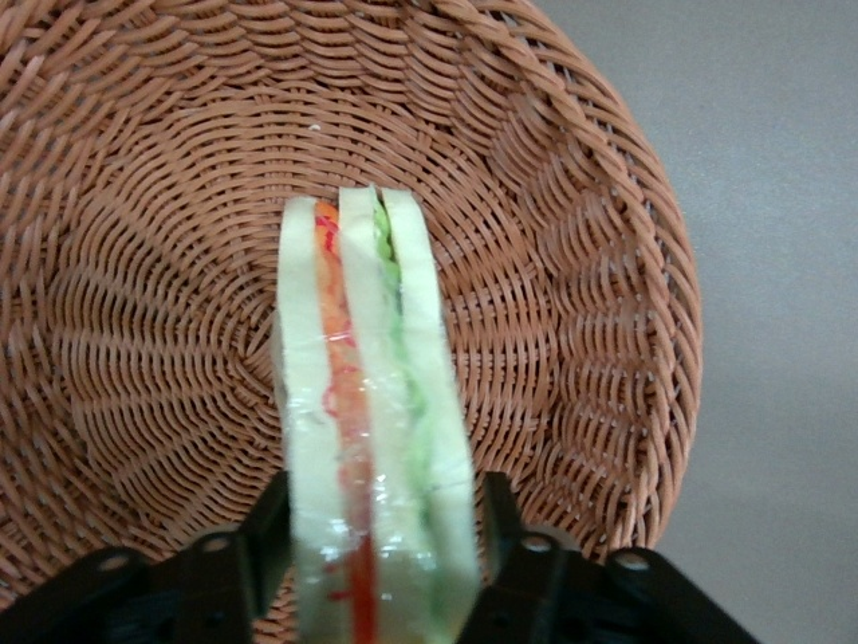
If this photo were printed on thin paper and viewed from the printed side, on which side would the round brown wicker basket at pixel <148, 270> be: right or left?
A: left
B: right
A
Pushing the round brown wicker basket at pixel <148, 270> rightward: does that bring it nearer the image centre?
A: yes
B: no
A
